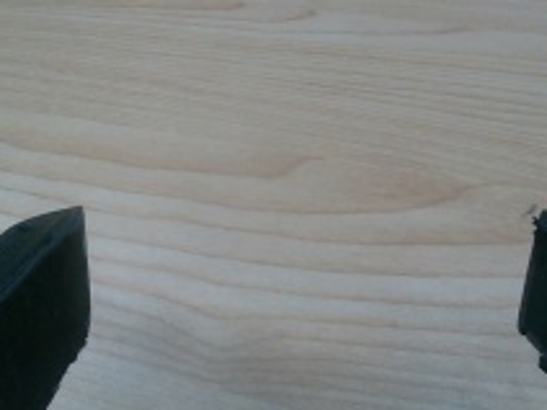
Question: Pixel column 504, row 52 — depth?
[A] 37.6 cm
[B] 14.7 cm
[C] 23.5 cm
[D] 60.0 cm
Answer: C

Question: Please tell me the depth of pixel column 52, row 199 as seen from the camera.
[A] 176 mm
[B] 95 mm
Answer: A

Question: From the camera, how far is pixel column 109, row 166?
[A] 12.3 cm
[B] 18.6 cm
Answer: B

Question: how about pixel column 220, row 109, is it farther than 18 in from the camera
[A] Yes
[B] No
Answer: B

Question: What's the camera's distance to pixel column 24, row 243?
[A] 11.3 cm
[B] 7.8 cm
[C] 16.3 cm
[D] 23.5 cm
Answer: B

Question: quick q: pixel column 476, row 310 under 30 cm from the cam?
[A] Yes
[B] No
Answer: A

